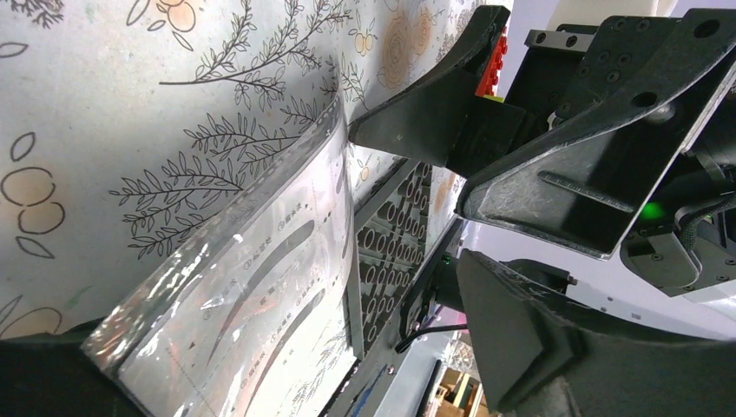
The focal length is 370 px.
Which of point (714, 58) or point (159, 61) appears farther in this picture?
point (714, 58)

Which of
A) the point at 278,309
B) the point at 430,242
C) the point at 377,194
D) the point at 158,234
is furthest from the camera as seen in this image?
the point at 430,242

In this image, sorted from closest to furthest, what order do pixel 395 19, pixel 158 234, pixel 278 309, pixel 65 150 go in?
pixel 65 150
pixel 158 234
pixel 278 309
pixel 395 19

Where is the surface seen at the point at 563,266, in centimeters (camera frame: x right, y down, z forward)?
(37.2, 10.3, 71.2)

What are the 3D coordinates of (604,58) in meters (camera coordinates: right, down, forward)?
(0.110, -0.072, 0.173)

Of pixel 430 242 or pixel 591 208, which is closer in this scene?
pixel 591 208

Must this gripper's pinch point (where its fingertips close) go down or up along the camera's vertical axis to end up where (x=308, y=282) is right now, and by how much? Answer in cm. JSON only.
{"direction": "down", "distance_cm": 1.9}

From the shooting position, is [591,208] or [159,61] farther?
[591,208]

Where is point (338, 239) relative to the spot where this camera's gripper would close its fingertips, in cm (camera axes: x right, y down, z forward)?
(-1.6, -0.4, 6.1)

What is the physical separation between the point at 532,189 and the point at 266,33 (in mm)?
113

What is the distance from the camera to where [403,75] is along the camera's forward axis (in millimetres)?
246

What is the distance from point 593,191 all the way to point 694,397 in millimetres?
120

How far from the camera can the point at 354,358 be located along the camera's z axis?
309 mm

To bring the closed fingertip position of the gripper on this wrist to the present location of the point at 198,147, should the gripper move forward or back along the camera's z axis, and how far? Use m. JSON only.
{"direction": "back", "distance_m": 0.030}

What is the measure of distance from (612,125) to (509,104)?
3.38 inches

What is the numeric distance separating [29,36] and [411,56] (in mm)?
210

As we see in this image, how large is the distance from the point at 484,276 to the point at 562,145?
2.33 inches

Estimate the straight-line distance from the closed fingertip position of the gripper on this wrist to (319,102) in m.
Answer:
0.076

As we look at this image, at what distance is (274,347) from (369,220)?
92 millimetres

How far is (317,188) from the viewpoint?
17.7 cm

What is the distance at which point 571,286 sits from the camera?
403 millimetres

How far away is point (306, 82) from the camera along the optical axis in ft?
0.523

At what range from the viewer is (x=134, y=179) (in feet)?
0.339

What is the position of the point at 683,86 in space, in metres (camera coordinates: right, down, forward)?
(0.112, -0.045, 0.132)

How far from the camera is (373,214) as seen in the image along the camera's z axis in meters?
0.236

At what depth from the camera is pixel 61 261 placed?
9.2 cm

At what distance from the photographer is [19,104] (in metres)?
0.078
